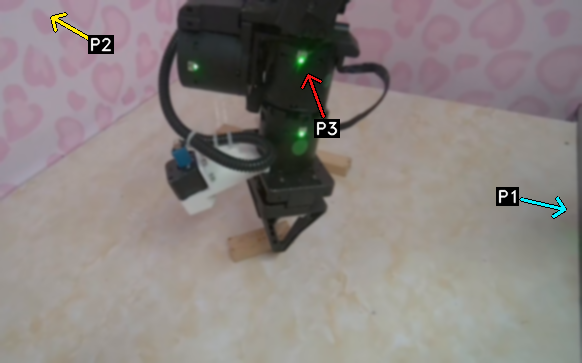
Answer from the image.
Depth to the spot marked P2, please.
55.1 cm.

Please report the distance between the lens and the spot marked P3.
28.9 cm.

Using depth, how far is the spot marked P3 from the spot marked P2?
50.5 cm.

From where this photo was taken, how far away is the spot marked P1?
47.3 cm.

